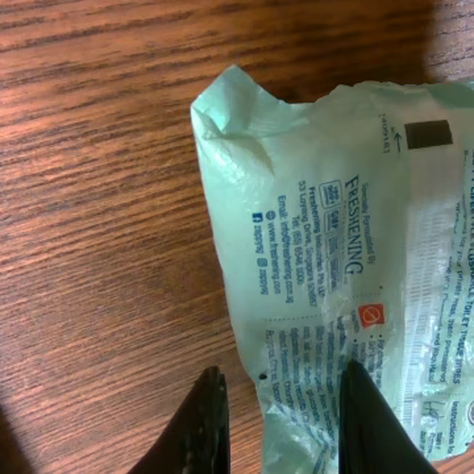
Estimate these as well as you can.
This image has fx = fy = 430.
Quick sanity check: is the packet at (361, 182) closer than 1 inch to the end effector tips? -> No
